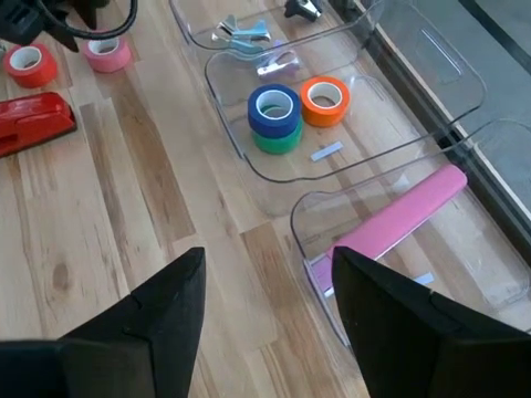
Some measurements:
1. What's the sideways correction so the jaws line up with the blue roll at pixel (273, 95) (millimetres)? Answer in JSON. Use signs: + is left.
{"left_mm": -31}
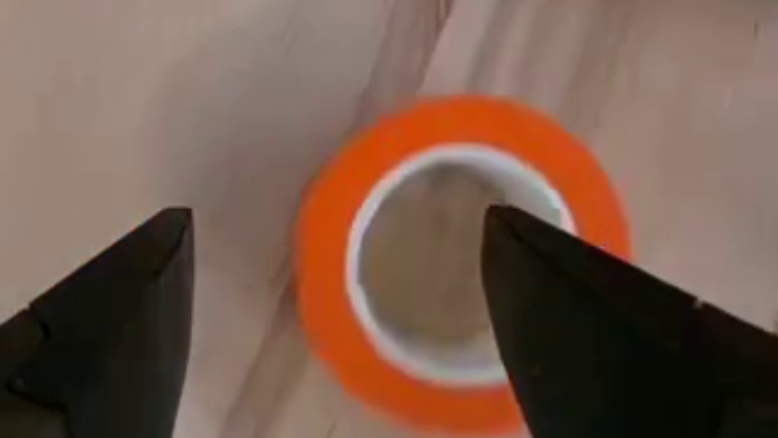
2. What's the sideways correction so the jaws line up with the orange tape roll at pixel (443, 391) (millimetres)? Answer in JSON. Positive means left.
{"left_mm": -19}
